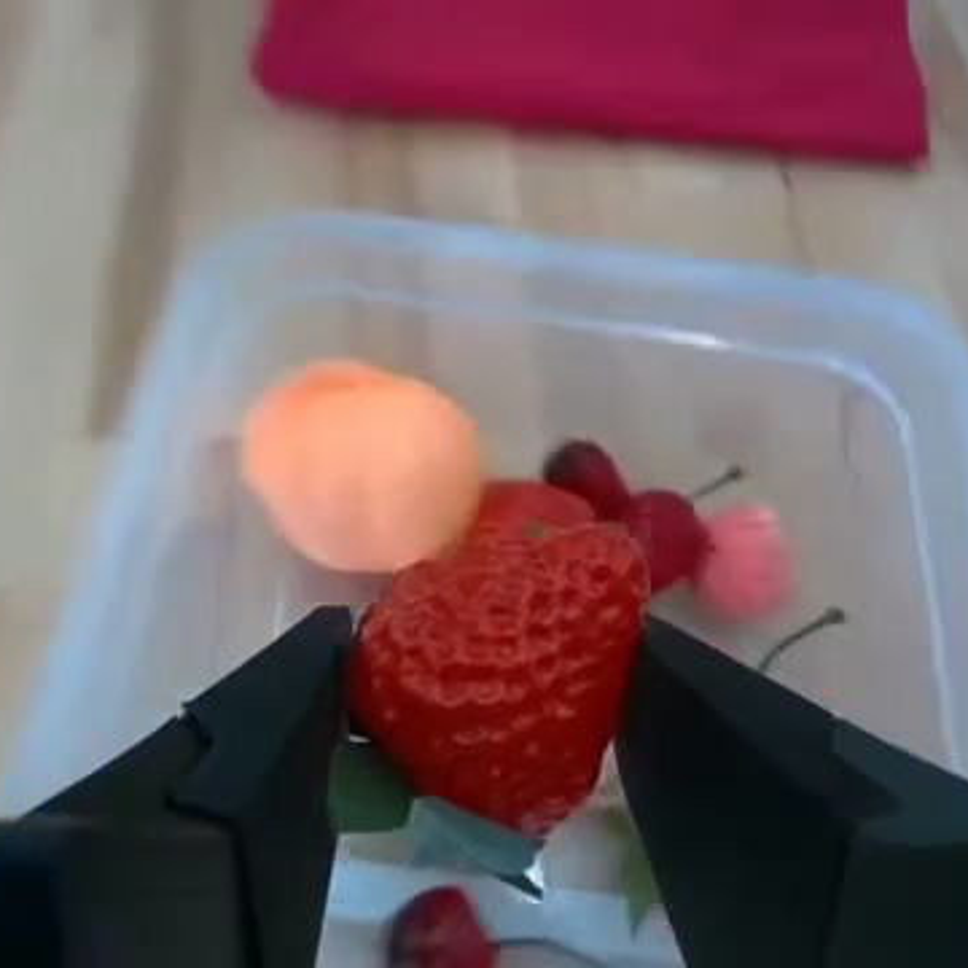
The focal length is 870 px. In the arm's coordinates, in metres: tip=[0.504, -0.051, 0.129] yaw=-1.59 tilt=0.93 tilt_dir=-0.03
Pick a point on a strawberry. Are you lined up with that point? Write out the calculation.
Strawberry: pixel (504, 668)
Going straight down, the gripper lands at: (480, 643)
Gap right in the picture: about 0.000 m
Gap up in the picture: about -0.009 m
Picture right, in the arm's axes = (cos(yaw), sin(yaw)) = (cos(-1.59), sin(-1.59)) = (-0.019, -1.000)
Picture up, in the arm's axes = (-sin(yaw), cos(yaw)) = (1.000, -0.019)
Move = gap right * picture right + gap up * picture up = 0.000 * (-0.019, -1.000) + (-0.009) * (1.000, -0.019) = (-0.009, 0.000) m
Target = tip + move = (0.504, -0.051) + (-0.009, 0.000) = (0.495, -0.051) m
Length of the move = sqrt((-0.009)^2 + 0.000^2) = 0.009 m
Lined up (within 0.02 m)? 0.009 < 0.02, so yes
